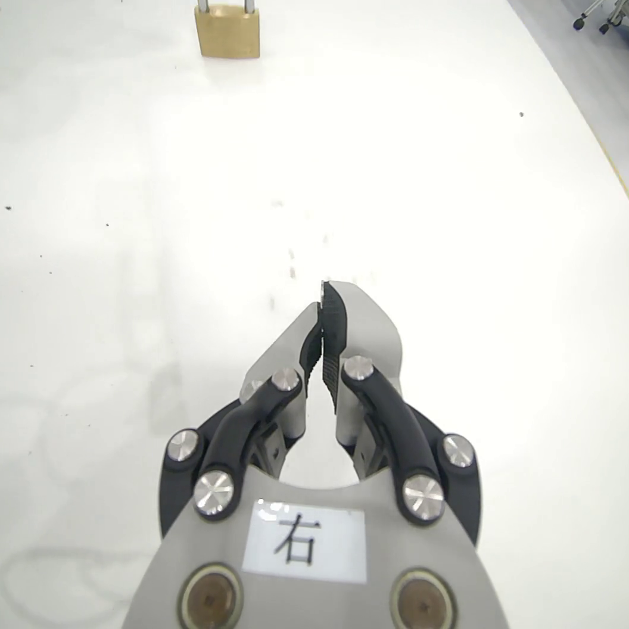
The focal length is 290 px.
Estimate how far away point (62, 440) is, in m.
0.155
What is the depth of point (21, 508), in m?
0.146
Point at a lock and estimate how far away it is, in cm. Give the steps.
Location: (228, 30)
Edge pixels: (196, 29), (259, 29)
Size in the image = 259 - 196 = 63 px
Real size ≈ 4.5 cm
Depth = focal length * real size / size in the image = 290 * 4.5 / 63 = 20.7 cm
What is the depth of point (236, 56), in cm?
21.1
